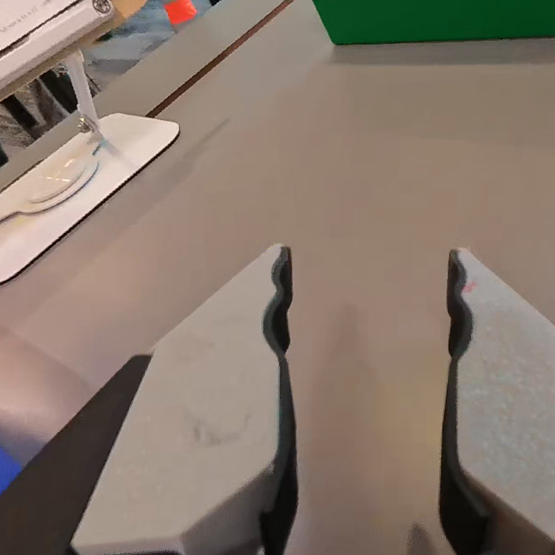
Is the gap between the camera and the surface at column 417, row 256 smaller than 40 cm?
=> yes
how far is the surface at column 233, row 179 from the surface at column 417, row 256 in real life
I need it in centimeters. Leave out the unit.
=> 19
the depth at the surface at column 441, row 56? I need it in centimeters. Leave out the unit.
=> 41
The surface at column 268, row 460 is it farther from camera than the surface at column 59, row 281?
=> no
Along the camera's depth axis, how much farther is the surface at column 41, row 155 than the surface at column 233, row 179? I need it in centimeters. Leave out the unit.
=> 22
Give me the range from the camera to the surface at column 365, row 245. I need it in centimeters. Leave out the unit.
=> 30
